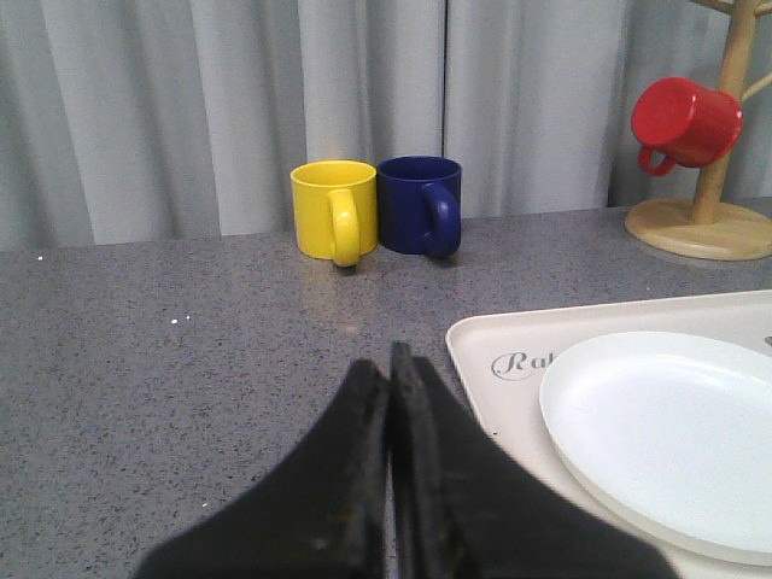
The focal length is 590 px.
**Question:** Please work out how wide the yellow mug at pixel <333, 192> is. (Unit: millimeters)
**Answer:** Close to 83 mm.

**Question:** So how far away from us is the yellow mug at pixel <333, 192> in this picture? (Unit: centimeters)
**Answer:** I'd say 56.7 cm.

